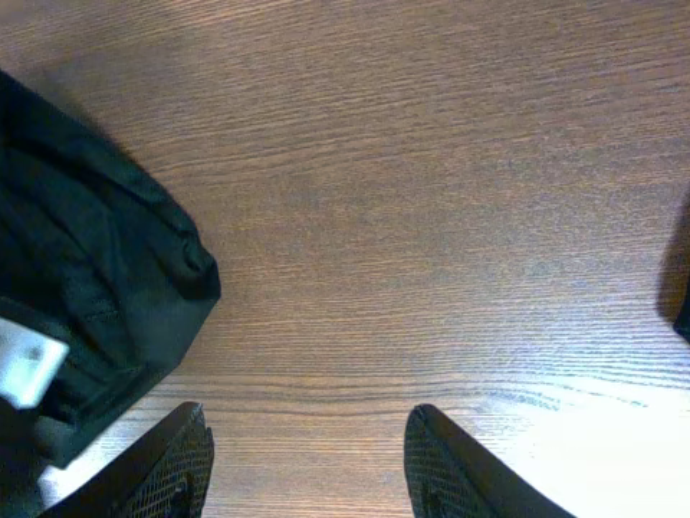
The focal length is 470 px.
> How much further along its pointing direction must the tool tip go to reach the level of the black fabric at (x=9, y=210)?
20.2 cm
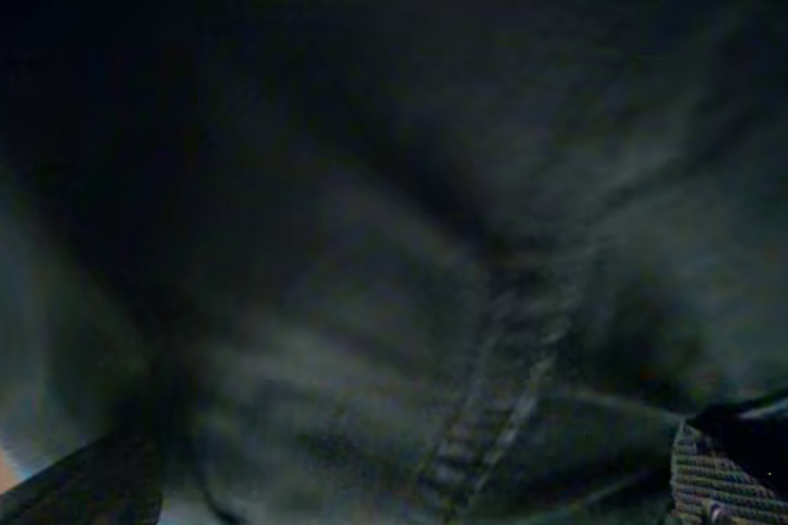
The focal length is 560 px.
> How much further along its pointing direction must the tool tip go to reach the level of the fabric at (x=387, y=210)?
1.8 cm
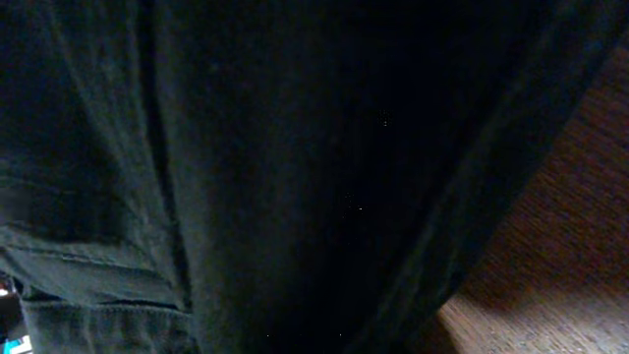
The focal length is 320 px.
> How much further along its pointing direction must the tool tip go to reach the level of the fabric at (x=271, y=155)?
1.9 cm
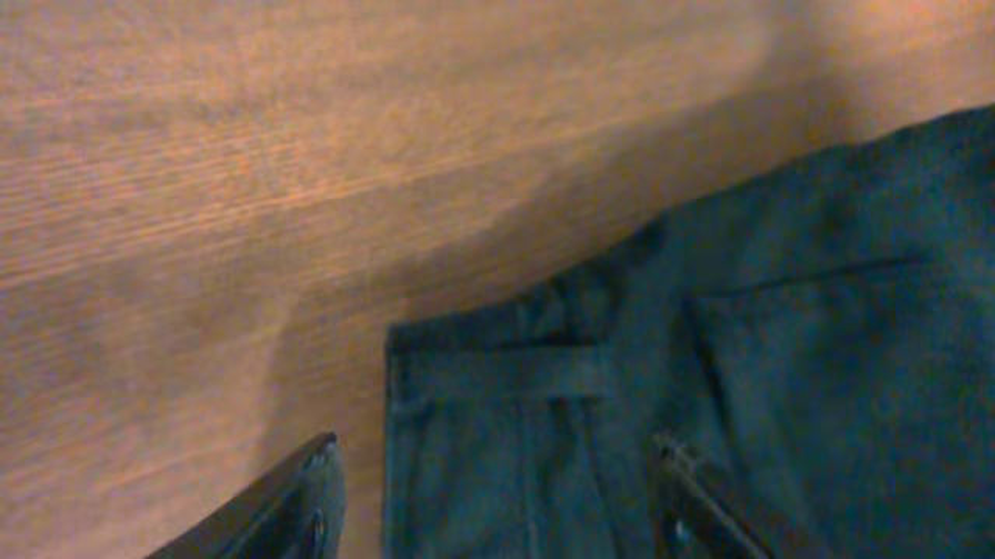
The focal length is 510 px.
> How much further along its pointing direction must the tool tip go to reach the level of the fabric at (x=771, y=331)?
8.7 cm
